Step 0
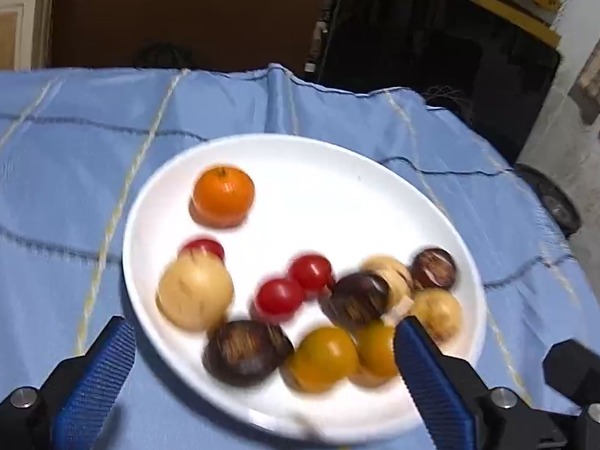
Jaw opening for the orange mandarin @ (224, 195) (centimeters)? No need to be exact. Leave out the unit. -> 4
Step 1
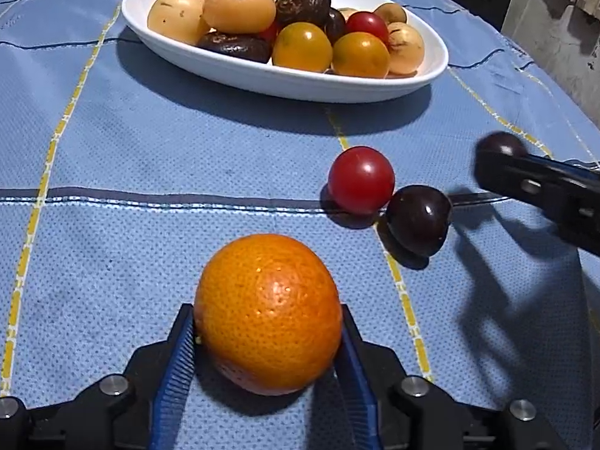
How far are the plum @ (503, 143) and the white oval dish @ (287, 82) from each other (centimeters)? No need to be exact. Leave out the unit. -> 11
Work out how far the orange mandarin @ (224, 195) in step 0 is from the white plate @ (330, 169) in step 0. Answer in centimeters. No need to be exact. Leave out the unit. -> 12
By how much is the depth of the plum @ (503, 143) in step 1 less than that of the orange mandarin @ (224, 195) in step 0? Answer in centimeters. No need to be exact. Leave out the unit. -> 10
